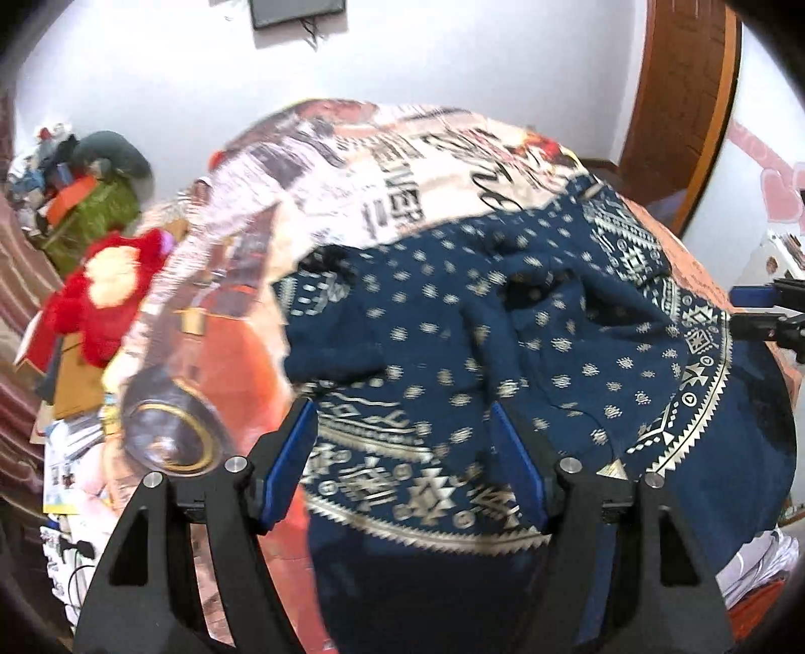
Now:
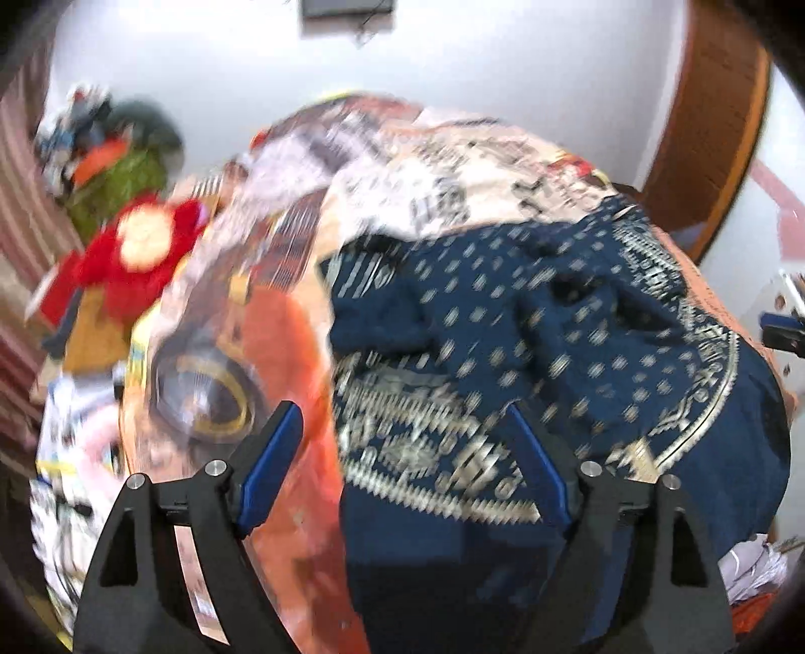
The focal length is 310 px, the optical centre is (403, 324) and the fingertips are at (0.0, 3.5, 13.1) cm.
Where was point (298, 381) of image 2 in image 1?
[257, 412]
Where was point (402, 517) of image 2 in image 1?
[365, 546]
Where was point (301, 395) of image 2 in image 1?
[260, 427]
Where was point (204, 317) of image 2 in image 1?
[165, 354]
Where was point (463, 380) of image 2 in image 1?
[415, 402]
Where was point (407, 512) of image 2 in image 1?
[369, 540]
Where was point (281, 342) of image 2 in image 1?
[239, 373]
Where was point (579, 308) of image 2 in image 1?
[542, 308]
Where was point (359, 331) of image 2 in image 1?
[311, 356]
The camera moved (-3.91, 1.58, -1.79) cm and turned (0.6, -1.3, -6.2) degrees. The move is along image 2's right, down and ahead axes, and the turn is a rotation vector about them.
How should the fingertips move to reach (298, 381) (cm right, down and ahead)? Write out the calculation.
Same point in image 1: (257, 412)
Lens distortion: too large to triangulate
Depth ≈ 29.0 cm
Right of the camera ≈ -10.4 cm
Down from the camera ≈ 5.6 cm
Offset = (right, down, depth) - fingertips = (-10.4, 5.6, 29.0) - (0.0, 3.5, 13.1) = (-10.4, 2.1, 15.9) cm
Between the fingers? no
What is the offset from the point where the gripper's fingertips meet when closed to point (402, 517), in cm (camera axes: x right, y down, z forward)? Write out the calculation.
Same point in image 1: (365, 546)
Lens distortion: too large to triangulate
Depth ≈ 19.4 cm
Right of the camera ≈ -0.1 cm
Down from the camera ≈ 14.0 cm
Offset = (right, down, depth) - fingertips = (-0.1, 14.0, 19.4) - (0.0, 3.5, 13.1) = (-0.1, 10.5, 6.3) cm
Between the fingers? no
